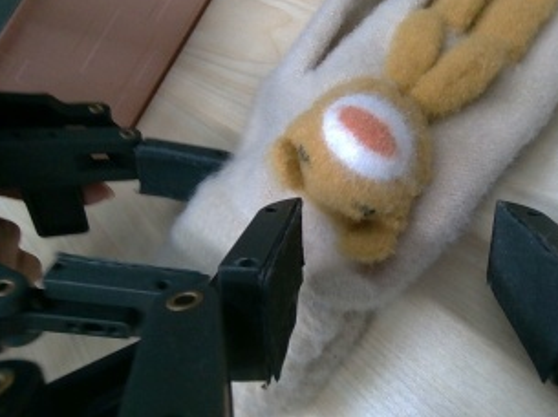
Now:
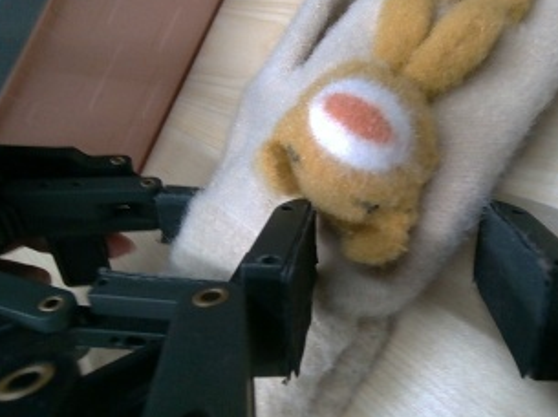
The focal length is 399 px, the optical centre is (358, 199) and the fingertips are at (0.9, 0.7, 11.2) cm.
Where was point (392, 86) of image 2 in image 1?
[400, 107]
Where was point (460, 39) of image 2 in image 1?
[463, 72]
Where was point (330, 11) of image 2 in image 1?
[343, 19]
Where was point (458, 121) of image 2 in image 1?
[452, 144]
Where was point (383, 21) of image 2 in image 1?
[396, 44]
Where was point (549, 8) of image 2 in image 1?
[543, 54]
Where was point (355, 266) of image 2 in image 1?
[347, 261]
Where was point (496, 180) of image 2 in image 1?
[479, 201]
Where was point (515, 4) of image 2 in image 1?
[514, 46]
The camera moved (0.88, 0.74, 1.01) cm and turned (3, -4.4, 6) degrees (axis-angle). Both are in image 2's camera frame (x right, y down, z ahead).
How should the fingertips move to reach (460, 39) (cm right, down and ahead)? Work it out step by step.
Same point in image 1: (463, 72)
Lens distortion: small
With the camera's turn undone = (463, 72) rotated by (-3, 4.4, -6) degrees = (481, 80)
Disparity in y = 80 - 39 = 41 px
Pixels from centre = 80 - 199 = -119 px
Depth = (focal length · move down - pixels from centre · move ahead) / disparity = (399 · 0.74 - (-119) · 1.01) / 41 = (295.26 - (-120.19)) / 41 = 415.45 / 41 = 10.1 cm
Right of the camera = (x - centre x) · depth / focal length = (460 - 358) · 10.1 / 399 = 2.6 cm
Down from the camera = (y - centre y) · depth / focal length = (39 - 199) · 10.1 / 399 = -4.1 cm
Offset = (right, down, depth) - fingertips = (2.6, -4.1, 10.1) - (0.9, 0.7, 11.2) = (1.7, -4.8, -1.1) cm
Would closing now pinch that exact spot? no
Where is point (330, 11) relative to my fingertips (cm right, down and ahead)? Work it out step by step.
Same point in image 1: (343, 19)
Lens distortion: small
With the camera's turn undone = (343, 19) rotated by (-3, 4.4, -6) degrees = (356, 45)
Disparity in y = 45 - 11 = 34 px
Pixels from centre = 45 - 199 = -154 px
Depth = (focal length · move down - pixels from centre · move ahead) / disparity = (399 · 0.74 - (-154) · 1.01) / 34 = (295.26 - (-155.54)) / 34 = 450.8 / 34 = 13.3 cm
Right of the camera = (x - centre x) · depth / focal length = (330 - 358) · 13.3 / 399 = -0.9 cm
Down from the camera = (y - centre y) · depth / focal length = (11 - 199) · 13.3 / 399 = -6.3 cm
Offset = (right, down, depth) - fingertips = (-0.9, -6.3, 13.3) - (0.9, 0.7, 11.2) = (-1.8, -7.0, 2.1) cm
Would closing now pinch that exact spot? no
